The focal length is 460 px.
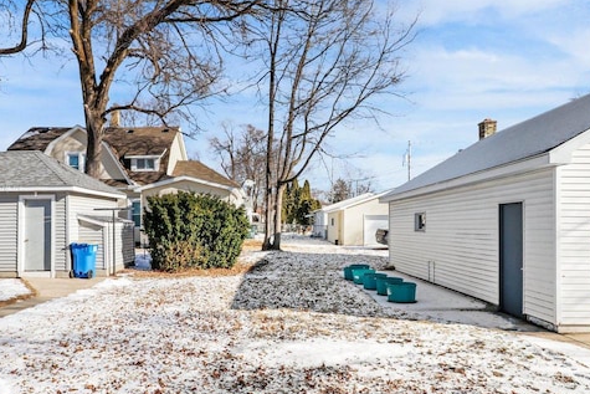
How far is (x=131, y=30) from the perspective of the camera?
16.1 metres

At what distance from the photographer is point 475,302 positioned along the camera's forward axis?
9836 mm

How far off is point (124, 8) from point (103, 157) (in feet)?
33.9

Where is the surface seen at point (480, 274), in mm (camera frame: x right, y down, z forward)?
(3876, 1622, 9923)

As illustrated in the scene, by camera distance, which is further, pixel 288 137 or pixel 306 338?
pixel 288 137

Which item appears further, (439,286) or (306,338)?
(439,286)

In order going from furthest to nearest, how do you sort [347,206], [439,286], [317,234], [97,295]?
1. [317,234]
2. [347,206]
3. [439,286]
4. [97,295]

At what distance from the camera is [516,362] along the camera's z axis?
224 inches

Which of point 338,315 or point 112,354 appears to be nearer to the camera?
point 112,354

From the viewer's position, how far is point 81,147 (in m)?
24.6

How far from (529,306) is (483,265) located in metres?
1.83

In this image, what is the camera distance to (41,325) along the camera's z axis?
7303mm

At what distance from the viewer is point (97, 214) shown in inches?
571

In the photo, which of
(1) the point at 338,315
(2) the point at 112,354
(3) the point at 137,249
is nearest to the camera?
(2) the point at 112,354

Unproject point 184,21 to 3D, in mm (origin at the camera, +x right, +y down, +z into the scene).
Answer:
(-4071, -6428, 16640)

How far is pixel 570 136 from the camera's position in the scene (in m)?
7.43

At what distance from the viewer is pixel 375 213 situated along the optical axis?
1161 inches

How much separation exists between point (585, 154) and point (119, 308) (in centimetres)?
845

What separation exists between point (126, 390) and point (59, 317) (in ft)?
13.6

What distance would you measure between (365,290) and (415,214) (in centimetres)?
384

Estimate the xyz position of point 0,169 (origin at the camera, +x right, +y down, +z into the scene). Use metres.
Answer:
(-8.93, -0.83, 13.40)

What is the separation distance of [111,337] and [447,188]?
823 centimetres

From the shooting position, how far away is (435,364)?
555 cm
